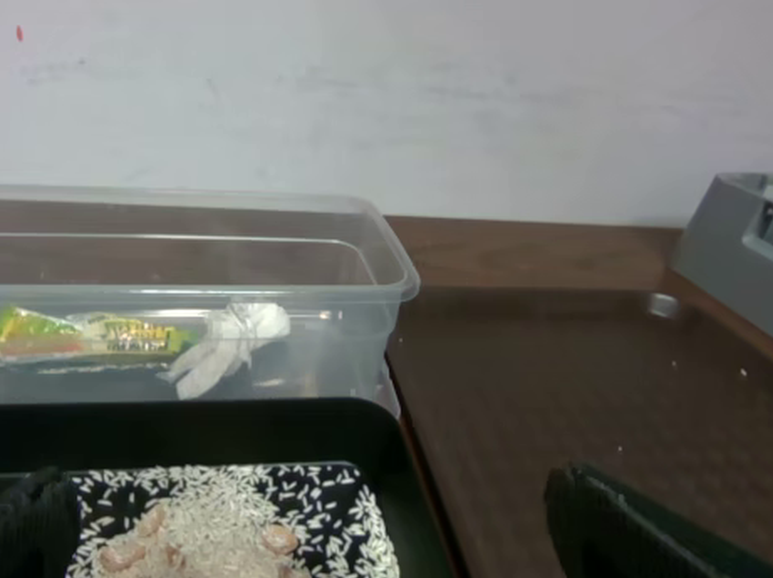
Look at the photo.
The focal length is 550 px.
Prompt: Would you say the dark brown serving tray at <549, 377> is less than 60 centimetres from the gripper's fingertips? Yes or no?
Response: Yes

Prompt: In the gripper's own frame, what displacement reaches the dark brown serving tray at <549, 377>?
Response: Right 17.0 centimetres / down 14.7 centimetres / forward 25.3 centimetres

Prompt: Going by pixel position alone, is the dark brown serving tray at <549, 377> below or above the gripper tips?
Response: Above

